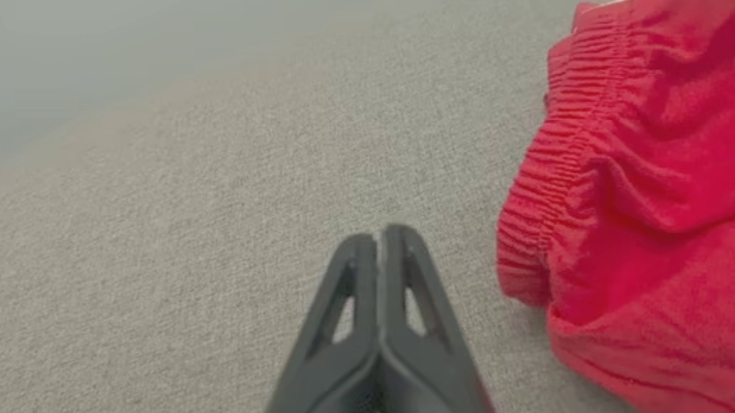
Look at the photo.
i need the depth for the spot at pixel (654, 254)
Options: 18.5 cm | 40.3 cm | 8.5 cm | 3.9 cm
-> 18.5 cm
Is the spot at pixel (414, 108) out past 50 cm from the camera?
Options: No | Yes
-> No
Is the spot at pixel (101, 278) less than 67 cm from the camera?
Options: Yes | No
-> Yes
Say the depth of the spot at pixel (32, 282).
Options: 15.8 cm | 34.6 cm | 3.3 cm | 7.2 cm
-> 34.6 cm
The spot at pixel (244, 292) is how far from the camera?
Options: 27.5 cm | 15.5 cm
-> 27.5 cm
